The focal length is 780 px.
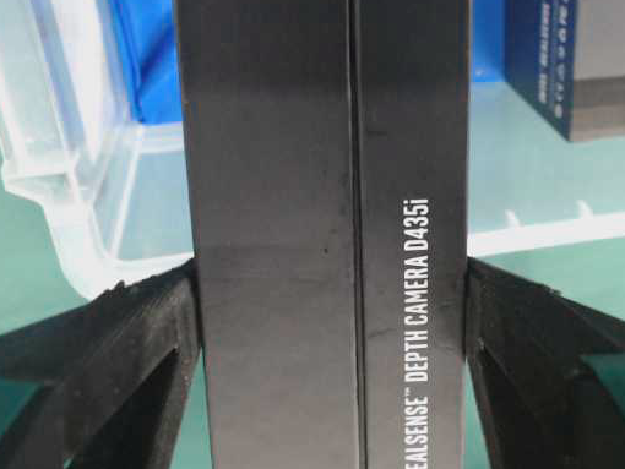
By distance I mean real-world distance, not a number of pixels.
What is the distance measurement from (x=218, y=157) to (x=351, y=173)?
25 mm

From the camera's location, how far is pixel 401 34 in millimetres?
144

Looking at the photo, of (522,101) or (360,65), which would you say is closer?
(360,65)

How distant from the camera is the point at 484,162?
0.358m

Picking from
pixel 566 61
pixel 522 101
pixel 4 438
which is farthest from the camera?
pixel 522 101

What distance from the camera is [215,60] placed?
144mm

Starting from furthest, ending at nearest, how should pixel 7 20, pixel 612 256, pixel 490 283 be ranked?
pixel 612 256 → pixel 7 20 → pixel 490 283

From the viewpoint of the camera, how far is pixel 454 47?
0.473ft

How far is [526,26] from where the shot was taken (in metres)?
0.371

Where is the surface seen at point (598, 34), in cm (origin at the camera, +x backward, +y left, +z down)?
(-32.0, -11.8, -8.2)

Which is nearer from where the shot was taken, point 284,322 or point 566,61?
point 284,322

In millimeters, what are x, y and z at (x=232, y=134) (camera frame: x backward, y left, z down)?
(-148, 15, -19)

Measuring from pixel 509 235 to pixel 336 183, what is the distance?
0.568 ft

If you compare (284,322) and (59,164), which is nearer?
(284,322)

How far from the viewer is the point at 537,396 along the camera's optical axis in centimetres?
12.1

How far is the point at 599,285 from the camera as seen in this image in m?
0.534

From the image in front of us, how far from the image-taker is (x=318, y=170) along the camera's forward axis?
151 mm

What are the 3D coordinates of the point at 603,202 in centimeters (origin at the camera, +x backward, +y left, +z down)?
(-31.7, -11.9, -1.3)

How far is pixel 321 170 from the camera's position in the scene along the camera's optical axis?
151mm

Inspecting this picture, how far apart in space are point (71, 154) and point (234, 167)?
142 mm

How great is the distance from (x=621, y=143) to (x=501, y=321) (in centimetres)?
25.1

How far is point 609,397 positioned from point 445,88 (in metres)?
0.072

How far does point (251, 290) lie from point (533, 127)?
256 mm
